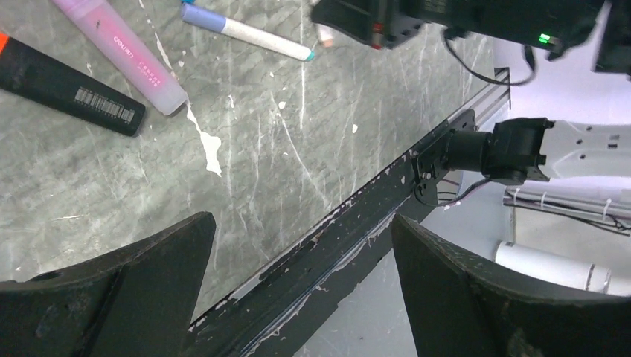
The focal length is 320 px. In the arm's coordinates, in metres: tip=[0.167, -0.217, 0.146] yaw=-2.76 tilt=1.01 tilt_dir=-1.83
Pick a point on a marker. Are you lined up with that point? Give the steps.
Marker: pixel (36, 77)
Going straight down, the gripper lands at: (183, 182)
Gap right in the image ≈ -0.084 m
Gap up in the image ≈ 0.068 m
Image right, in the arm's axes = (cos(yaw), sin(yaw)) = (cos(-2.76), sin(-2.76)) = (-0.928, -0.372)
Image up, in the arm's axes = (-sin(yaw), cos(yaw)) = (0.372, -0.928)
Move = gap right · image right + gap up · image up = -0.084 · (-0.928, -0.372) + 0.068 · (0.372, -0.928) = (0.103, -0.032) m
Goal = tip + move = (0.167, -0.217) + (0.103, -0.032) = (0.270, -0.249) m
Length of the move = √(0.103² + (-0.032)²) = 0.108 m
Lined up (within 0.02 m)? 0.108 ≥ 0.02, so no
